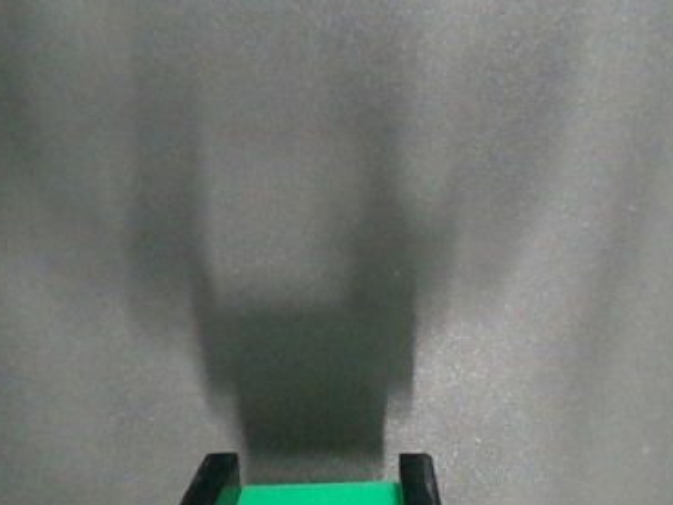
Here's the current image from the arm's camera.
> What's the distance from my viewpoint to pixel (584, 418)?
17.3 cm
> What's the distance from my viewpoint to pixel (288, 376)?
17.3 cm
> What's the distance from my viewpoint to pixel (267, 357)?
17.1 cm
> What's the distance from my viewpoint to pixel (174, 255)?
16.3 cm
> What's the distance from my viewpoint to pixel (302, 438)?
17.9 cm
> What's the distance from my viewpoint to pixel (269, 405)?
17.6 cm
